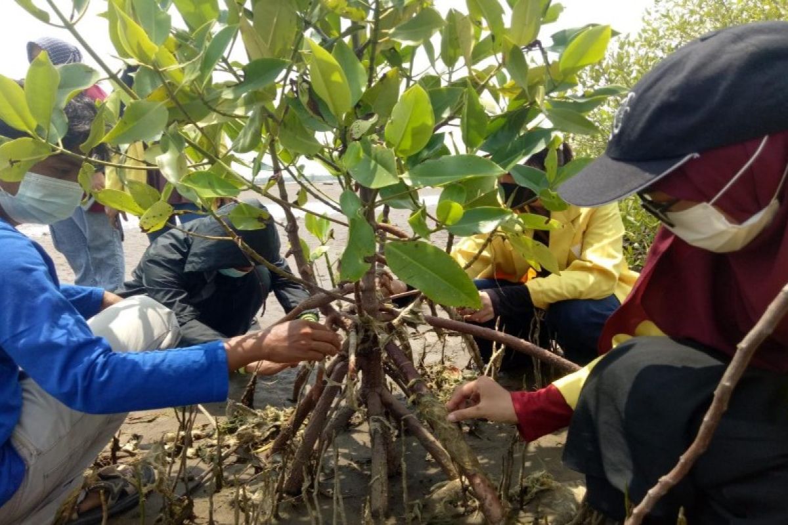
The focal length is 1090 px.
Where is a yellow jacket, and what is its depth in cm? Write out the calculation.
Pixel: (571, 253)
Edges: (461, 264), (623, 253)
Apparent size = √((623 − 461)² + (264 − 253)²) = 162 px
Physical size ≈ 58.4 cm
Distance from the camera = focal length × physical size ÷ apparent size = 1090 × 58.4 ÷ 162 = 392.9 cm
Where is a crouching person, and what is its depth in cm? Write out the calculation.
Pixel: (546, 289)
Edges: (505, 368), (570, 148)
Apparent size = √((570 − 505)² + (368 − 148)²) = 229 px
Physical size ≈ 82.9 cm
Distance from the camera = focal length × physical size ÷ apparent size = 1090 × 82.9 ÷ 229 = 394.6 cm
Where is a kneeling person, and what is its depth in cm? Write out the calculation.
Pixel: (213, 277)
Edges: (131, 275), (305, 289)
Apparent size = √((305 − 131)² + (289 − 275)²) = 175 px
Physical size ≈ 70.5 cm
Distance from the camera = focal length × physical size ÷ apparent size = 1090 × 70.5 ÷ 175 = 439.1 cm
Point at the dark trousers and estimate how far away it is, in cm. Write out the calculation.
Pixel: (554, 326)
Edges: (484, 324), (603, 326)
Apparent size = √((603 − 484)² + (326 − 324)²) = 119 px
Physical size ≈ 42.9 cm
Distance from the camera = focal length × physical size ÷ apparent size = 1090 × 42.9 ÷ 119 = 392.9 cm
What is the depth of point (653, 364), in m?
2.90
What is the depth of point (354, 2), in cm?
291.2
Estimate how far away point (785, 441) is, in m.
2.72
